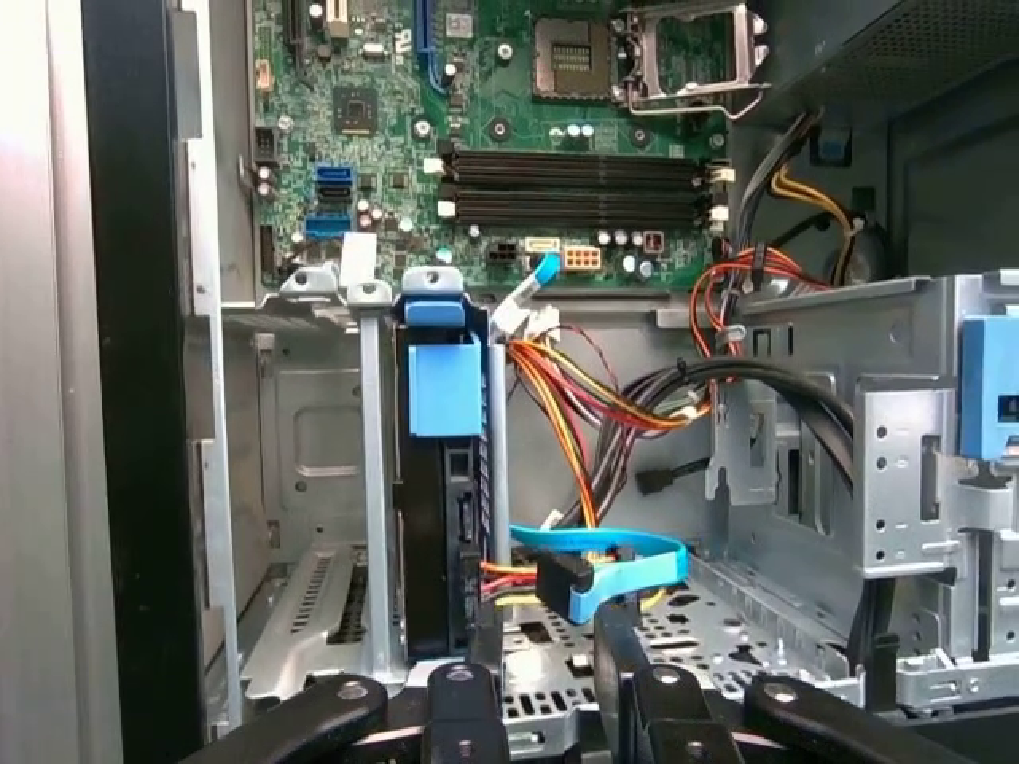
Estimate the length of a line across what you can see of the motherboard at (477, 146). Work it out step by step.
Actual span ≈ 24.2 cm
Opposite edges: (253, 146), (725, 146)
Apparent span = 725 − 253 = 472 px
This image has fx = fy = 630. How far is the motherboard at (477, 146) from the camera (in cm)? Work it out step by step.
Distance = focal length × actual span ÷ apparent span = 630 × 24.2 ÷ 472 = 32.3 cm
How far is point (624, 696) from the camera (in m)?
0.113
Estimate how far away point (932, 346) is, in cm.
21.3
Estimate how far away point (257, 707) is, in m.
0.175
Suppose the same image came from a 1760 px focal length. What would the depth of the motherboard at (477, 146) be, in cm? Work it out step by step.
Distance = focal length × actual span ÷ apparent span = 1760 × 24.2 ÷ 472 = 90.2 cm
